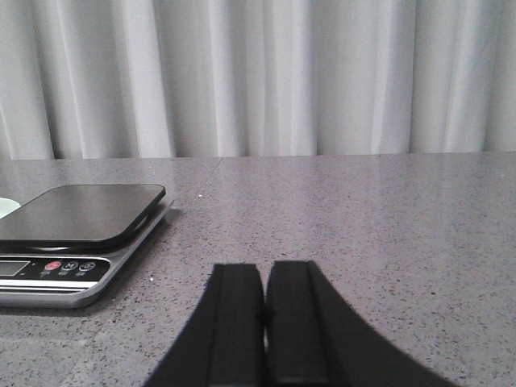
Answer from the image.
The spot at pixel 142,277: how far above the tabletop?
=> Its height is 0 cm.
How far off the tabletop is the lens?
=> The camera is at 18 cm.
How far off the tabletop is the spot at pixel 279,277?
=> Its height is 13 cm.
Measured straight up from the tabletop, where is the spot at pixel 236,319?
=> Its height is 13 cm.
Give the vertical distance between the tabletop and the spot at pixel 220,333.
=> Its height is 13 cm.
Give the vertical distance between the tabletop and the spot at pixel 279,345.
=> Its height is 13 cm.
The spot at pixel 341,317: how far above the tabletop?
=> It's 13 cm up.
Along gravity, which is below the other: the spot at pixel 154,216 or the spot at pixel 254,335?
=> The spot at pixel 154,216 is lower.
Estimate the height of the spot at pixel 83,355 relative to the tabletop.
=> Its height is 0 cm.
